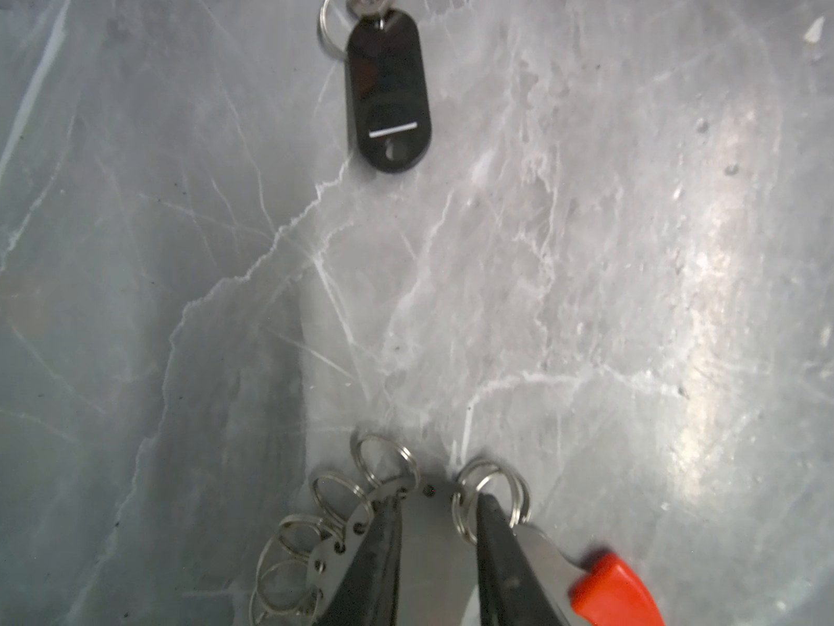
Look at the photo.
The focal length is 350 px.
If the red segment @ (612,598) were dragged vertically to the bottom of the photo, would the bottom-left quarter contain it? No.
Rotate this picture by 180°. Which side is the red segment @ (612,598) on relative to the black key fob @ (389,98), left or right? Left.
